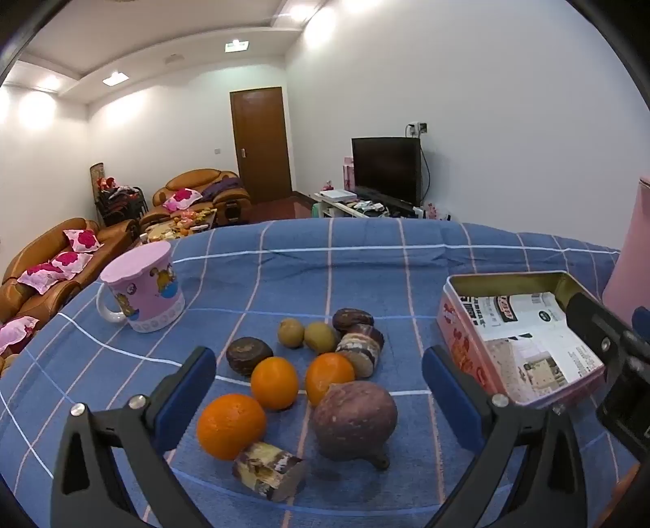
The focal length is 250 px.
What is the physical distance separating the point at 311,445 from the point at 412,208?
5.010 ft

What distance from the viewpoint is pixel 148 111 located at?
2.678m

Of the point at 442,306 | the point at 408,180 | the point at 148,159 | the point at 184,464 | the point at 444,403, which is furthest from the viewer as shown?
the point at 148,159

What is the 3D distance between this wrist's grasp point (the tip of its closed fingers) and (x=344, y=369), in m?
0.048

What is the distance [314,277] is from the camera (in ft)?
0.972

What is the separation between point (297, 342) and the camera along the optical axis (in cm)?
21.6

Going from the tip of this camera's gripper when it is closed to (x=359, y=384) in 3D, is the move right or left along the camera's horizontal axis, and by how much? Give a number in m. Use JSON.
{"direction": "right", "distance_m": 0.024}

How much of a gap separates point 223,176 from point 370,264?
3.767m

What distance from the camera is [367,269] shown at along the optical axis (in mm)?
286

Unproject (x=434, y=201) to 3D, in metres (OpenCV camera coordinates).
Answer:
(0.766, -0.500, 1.455)

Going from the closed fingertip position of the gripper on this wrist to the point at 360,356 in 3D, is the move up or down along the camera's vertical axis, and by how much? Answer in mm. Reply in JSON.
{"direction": "down", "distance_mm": 22}

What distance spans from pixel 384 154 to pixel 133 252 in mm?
1710

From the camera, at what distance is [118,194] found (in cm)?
270.1

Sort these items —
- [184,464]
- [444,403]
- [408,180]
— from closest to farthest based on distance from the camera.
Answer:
[444,403] → [184,464] → [408,180]

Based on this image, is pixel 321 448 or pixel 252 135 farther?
pixel 252 135

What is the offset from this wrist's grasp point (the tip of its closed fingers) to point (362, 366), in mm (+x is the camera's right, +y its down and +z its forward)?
(33, 30, 42)

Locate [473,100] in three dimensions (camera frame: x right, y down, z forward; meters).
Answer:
(0.836, -0.952, 0.880)

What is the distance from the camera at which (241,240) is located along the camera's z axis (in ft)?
1.093

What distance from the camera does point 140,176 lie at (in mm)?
3103

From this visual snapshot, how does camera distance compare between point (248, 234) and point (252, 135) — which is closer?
point (248, 234)

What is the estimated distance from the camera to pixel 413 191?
143.5 centimetres

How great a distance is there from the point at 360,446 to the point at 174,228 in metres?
2.038

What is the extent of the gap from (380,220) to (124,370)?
356 millimetres

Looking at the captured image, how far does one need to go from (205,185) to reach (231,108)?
1.440 metres

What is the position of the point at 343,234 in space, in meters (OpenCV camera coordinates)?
(0.032, -0.054, 0.308)

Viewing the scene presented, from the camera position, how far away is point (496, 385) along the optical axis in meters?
0.114
